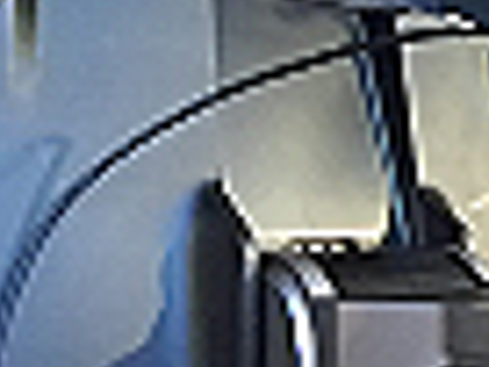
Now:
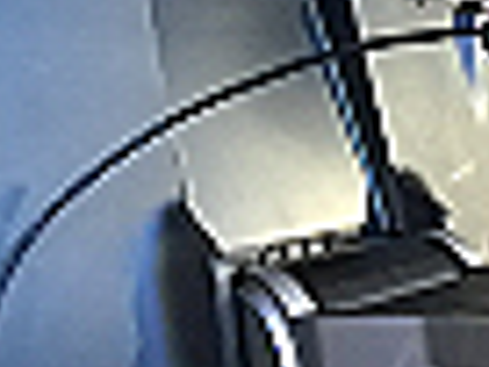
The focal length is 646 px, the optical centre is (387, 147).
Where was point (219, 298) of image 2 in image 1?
[245, 274]
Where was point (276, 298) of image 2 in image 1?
[299, 280]
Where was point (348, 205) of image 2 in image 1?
[372, 216]
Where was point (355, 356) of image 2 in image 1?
[370, 339]
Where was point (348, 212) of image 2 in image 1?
[372, 223]
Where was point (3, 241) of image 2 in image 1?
[49, 191]
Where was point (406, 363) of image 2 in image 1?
[418, 348]
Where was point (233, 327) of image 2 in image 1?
[254, 304]
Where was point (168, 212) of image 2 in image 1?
[205, 190]
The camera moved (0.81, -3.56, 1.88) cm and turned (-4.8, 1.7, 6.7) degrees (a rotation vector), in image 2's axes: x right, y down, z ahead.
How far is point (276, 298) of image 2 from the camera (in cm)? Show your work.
In image 1: (299, 280)
Lens distortion: small
With the camera's turn undone = (299, 280) rotated by (4.8, -1.7, -6.7) degrees = (294, 235)
Parallax in y = 235 - 298 = -63 px
Pixels from centre = 235 - 147 = 88 px
Depth = (focal length × move down - pixels from centre × move ahead) / parallax = (646 × (-3.56) - 88 × 1.88) / (-63) = (-2299.76 - 165.44) / (-63) = -2465.2 / (-63) = 39.1 cm
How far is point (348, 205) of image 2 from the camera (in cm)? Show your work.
In image 1: (372, 216)
Lens distortion: small
With the camera's turn undone = (372, 216) rotated by (4.8, -1.7, -6.7) degrees = (358, 164)
Parallax in y = 164 - 205 = -41 px
Pixels from centre = 164 - 147 = 17 px
Depth = (focal length × move down - pixels from centre × move ahead) / parallax = (646 × (-3.56) - 17 × 1.88) / (-41) = (-2299.76 - 31.96) / (-41) = -2331.72 / (-41) = 56.9 cm
